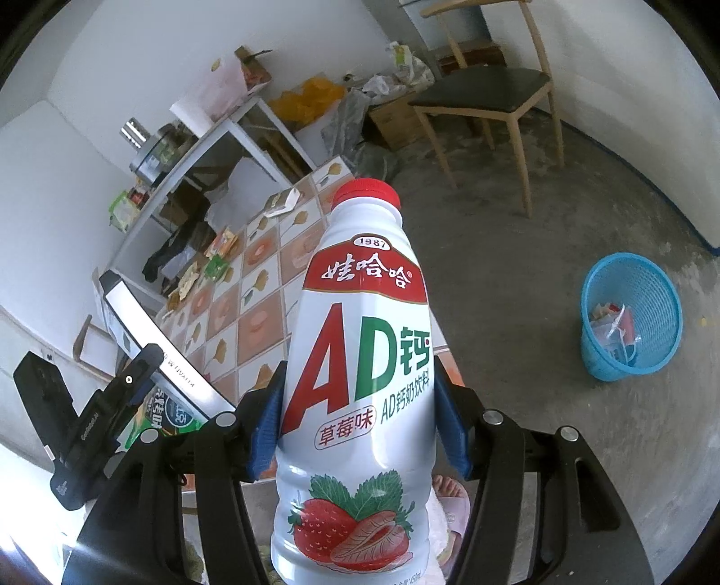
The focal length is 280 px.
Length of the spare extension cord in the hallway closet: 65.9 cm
Tell me whether pixel (149, 206) is closer to the camera than the wooden chair at (491, 99). Answer yes or no.
no
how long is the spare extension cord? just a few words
65.9 cm
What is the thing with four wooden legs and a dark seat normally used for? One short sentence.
It's used for sitting on.
camera-to-pixel (209, 310) minus camera-to-white milk bottle at (360, 383) (millimetres)?
around 430 millimeters
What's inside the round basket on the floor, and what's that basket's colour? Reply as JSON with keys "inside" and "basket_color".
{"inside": "crumpled plastic wrappers", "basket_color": "blue"}
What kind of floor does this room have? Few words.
bare grey concrete
